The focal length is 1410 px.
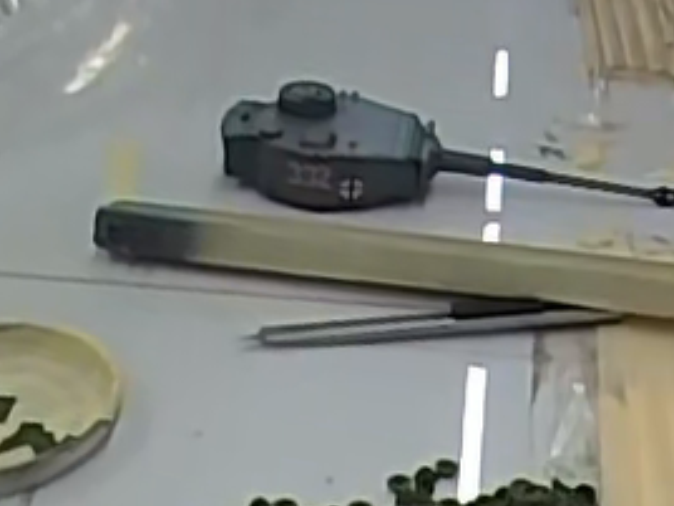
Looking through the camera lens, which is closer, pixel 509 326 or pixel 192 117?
pixel 509 326

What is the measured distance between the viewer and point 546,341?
49.0 centimetres

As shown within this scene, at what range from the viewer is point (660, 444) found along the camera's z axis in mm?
431

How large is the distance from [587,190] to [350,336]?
0.152 metres

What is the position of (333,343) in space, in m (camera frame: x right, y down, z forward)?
(-0.001, 0.031, 0.489)

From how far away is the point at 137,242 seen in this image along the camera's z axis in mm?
527

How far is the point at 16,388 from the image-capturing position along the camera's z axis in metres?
0.465

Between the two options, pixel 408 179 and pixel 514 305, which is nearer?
pixel 514 305

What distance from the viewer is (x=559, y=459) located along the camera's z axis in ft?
1.428

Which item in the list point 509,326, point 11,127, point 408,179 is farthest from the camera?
point 11,127

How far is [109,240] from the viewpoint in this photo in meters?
0.528

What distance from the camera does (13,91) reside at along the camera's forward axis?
65.5cm

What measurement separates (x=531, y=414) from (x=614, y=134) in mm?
220

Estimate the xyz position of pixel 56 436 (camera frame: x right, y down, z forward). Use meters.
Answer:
(-0.084, 0.056, 0.442)

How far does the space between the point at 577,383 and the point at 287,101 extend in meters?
0.199

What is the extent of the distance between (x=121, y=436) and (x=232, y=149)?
7.20 inches

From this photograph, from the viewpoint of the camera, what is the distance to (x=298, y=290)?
519 mm

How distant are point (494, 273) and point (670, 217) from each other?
0.114 meters

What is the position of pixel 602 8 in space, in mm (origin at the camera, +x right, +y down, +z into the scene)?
(149, -137, 781)

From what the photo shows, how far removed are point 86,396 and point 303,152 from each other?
15.6cm

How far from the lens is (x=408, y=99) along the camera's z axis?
1.308 meters

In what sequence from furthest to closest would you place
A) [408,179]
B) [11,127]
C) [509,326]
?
[11,127], [408,179], [509,326]
